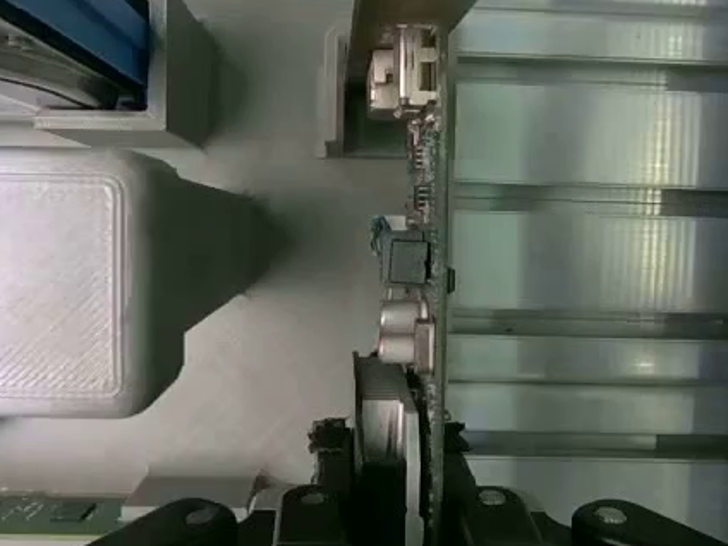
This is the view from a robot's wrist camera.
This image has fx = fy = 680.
<question>depth of the spot at pixel (218, 521)
Round it. Write numbers in words.</question>
<answer>Ten centimetres.</answer>
<question>hey which is further back, the spot at pixel (564, 454) or the gpu at pixel (414, 260)</question>
<answer>The spot at pixel (564, 454).</answer>
<question>What's the depth to the spot at pixel (340, 534)? Round it. Write numbers in words.</question>
<answer>Ten centimetres.</answer>
<question>In this picture, how far from the camera is the spot at pixel (636, 529)? Round it. Write numbers in words.</question>
<answer>Ten centimetres.</answer>
<question>What's the distance from my viewpoint to the spot at pixel (593, 292)? Round it. Write numbers in words.</question>
<answer>Twenty-two centimetres.</answer>
